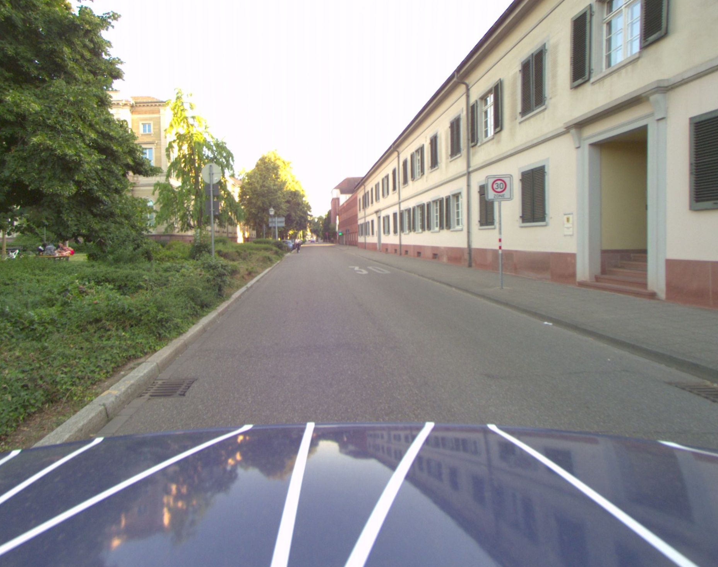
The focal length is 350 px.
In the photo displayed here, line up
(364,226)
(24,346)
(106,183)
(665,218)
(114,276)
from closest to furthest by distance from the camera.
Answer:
(24,346)
(114,276)
(665,218)
(106,183)
(364,226)

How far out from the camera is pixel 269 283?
12.9 m

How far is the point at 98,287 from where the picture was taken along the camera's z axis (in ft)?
21.0

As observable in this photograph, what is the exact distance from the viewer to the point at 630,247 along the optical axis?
9464mm

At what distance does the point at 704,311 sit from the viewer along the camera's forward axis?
700 cm

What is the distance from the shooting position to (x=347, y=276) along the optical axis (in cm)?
1511

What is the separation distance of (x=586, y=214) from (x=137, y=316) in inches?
394

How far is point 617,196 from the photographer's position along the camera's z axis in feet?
30.4

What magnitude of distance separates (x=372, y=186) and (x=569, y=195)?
29.2 meters

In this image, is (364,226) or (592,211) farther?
(364,226)

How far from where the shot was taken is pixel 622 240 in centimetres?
942

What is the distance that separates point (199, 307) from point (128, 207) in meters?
5.21

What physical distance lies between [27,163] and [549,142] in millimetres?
12894

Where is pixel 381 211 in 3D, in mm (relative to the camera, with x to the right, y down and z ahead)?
(1840, -6841, 33410)

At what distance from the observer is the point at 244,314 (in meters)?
7.84

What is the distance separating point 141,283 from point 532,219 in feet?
36.0

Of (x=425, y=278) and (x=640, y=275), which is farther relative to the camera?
(x=425, y=278)

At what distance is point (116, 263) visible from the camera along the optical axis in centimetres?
810

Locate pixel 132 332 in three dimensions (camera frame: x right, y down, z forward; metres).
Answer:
(-3.18, 0.68, 4.60)

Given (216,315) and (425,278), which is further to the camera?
(425,278)

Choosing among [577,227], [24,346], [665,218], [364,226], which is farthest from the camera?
[364,226]

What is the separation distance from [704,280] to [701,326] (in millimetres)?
978

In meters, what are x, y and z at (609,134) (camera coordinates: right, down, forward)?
(5.46, -3.35, 8.36)
